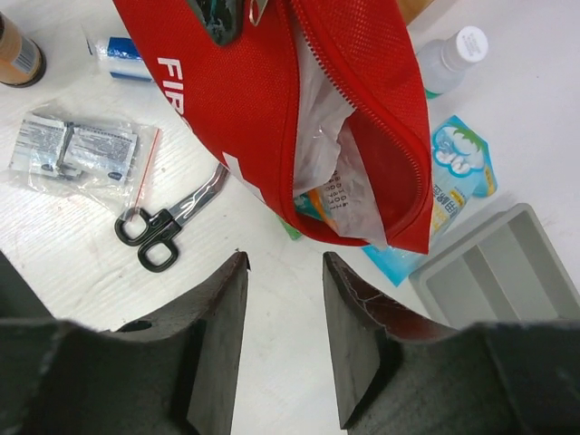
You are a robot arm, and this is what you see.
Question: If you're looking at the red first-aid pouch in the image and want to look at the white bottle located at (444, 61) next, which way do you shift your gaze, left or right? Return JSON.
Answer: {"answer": "right"}

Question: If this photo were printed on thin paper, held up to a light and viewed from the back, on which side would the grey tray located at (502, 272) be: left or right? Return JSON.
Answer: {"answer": "left"}

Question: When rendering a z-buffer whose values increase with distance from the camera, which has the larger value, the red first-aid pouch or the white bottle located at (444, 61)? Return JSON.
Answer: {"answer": "the white bottle"}

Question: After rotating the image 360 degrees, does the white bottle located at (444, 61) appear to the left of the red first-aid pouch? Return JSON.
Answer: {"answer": "no"}

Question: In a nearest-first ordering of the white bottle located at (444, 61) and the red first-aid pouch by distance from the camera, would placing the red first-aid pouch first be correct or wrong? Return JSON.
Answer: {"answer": "correct"}

